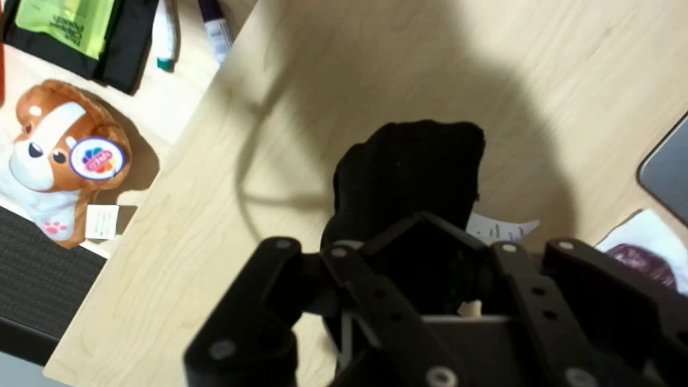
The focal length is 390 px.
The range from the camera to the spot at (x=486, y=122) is 13.2 inches.
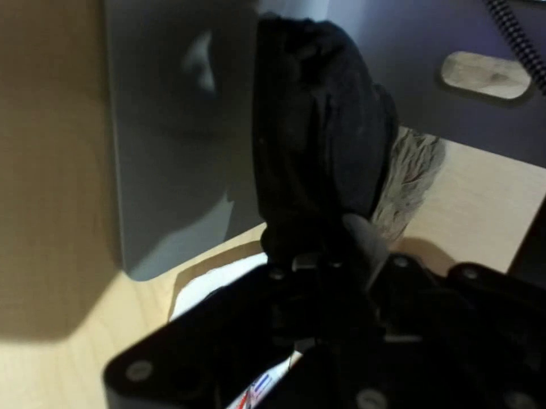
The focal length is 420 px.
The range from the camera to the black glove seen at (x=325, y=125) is 5.4 inches.
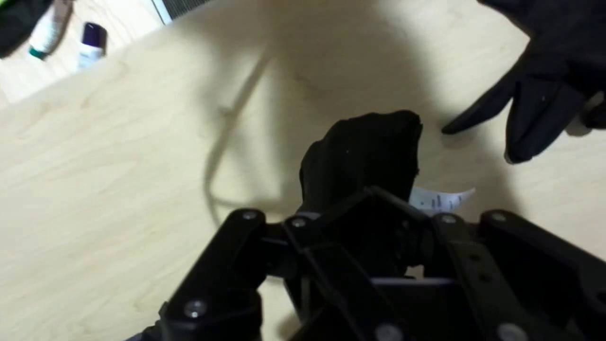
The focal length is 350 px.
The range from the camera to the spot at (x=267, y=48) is 11.5 inches.
